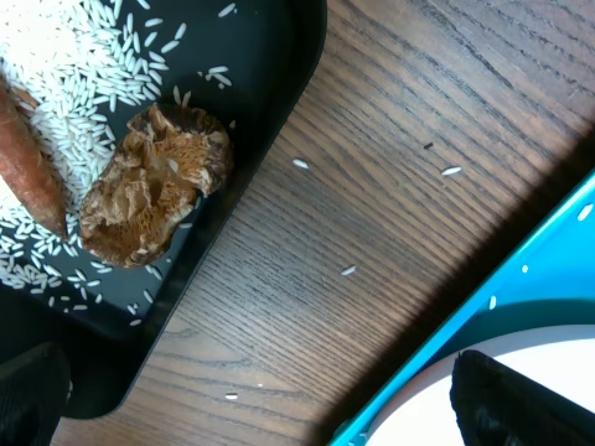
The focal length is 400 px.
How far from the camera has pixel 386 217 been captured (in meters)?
0.164

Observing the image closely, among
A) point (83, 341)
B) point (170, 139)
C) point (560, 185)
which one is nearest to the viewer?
point (170, 139)

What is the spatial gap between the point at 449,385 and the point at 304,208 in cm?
9.3

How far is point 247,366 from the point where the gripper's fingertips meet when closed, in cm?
10.8

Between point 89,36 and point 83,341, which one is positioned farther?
point 83,341

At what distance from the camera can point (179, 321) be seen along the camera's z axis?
187 mm

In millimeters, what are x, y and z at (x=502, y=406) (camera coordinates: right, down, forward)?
(39, 36, 81)

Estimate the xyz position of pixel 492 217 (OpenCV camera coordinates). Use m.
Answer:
(0.075, -0.002, 0.162)

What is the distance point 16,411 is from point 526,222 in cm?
17.2

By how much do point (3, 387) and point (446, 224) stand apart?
15.0 centimetres

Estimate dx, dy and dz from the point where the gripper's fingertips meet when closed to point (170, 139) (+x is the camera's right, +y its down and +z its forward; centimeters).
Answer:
(-3.3, -6.2, 3.8)

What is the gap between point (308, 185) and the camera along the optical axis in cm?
15.9

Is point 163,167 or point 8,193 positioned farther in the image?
point 8,193

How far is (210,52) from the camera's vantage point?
0.138 m

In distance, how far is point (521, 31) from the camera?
5.41 inches

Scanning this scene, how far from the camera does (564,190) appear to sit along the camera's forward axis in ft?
0.516

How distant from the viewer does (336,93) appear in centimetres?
14.6

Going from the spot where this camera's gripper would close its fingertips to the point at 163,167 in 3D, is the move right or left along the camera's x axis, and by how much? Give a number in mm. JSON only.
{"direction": "left", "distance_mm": 38}

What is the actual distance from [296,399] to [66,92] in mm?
173

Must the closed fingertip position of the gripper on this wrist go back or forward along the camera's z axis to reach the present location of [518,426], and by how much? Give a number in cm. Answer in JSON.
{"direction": "back", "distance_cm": 1.8}

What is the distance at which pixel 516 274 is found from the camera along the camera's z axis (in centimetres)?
16.8

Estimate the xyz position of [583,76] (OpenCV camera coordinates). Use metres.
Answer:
(0.095, -0.049, 0.142)

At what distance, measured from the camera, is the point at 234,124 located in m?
0.147

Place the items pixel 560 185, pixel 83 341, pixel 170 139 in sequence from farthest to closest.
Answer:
1. pixel 83 341
2. pixel 560 185
3. pixel 170 139

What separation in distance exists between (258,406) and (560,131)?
179 mm

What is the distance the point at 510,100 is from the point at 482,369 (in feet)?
0.327

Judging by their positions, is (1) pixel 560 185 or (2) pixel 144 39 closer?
(2) pixel 144 39
